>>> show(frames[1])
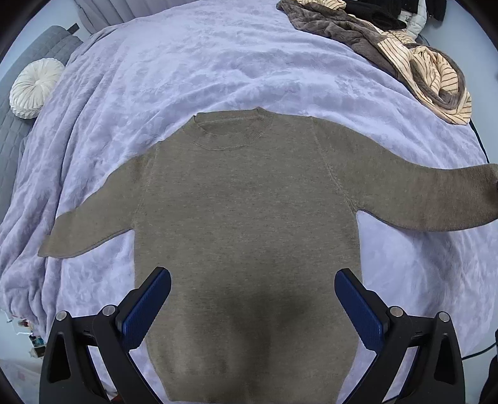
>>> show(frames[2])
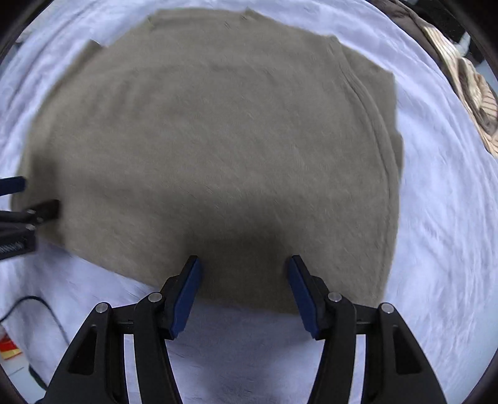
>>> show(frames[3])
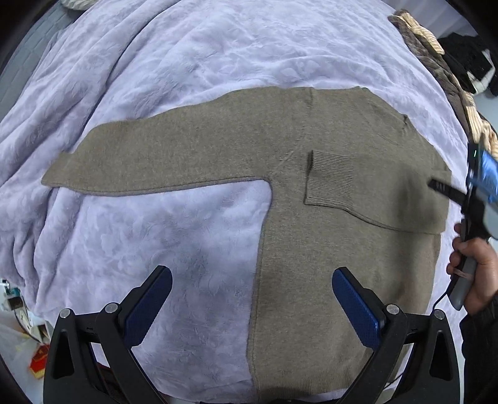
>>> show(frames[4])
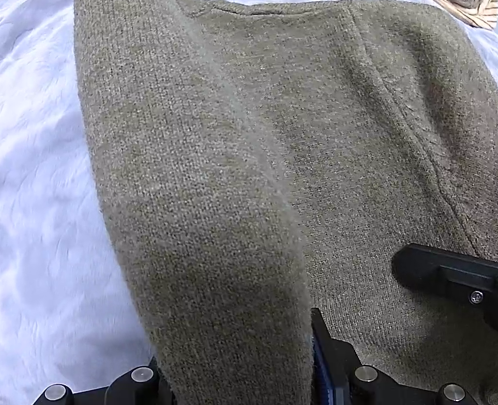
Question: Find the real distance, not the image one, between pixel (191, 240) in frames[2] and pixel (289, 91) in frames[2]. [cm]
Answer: about 14.4 cm

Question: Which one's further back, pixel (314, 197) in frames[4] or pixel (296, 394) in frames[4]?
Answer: pixel (314, 197) in frames[4]

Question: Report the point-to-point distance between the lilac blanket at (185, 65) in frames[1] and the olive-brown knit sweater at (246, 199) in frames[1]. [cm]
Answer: about 45.0 cm

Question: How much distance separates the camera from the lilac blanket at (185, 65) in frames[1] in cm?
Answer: about 44.8 cm

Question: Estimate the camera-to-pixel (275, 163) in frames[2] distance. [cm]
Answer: about 13.2 cm

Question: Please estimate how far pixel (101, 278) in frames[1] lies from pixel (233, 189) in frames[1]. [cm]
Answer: about 34.8 cm

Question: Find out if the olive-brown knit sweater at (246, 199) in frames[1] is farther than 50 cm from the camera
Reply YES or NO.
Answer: NO

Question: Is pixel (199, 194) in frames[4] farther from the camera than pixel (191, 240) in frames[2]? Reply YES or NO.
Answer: NO

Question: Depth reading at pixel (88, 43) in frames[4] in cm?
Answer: about 8.8 cm

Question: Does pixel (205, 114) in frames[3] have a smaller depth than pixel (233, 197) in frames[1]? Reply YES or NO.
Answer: YES

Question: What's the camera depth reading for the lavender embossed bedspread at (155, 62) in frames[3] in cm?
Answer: about 24.9 cm

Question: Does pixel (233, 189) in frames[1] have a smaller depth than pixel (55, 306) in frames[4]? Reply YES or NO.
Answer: NO

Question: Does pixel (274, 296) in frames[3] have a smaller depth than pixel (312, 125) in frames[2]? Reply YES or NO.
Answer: NO

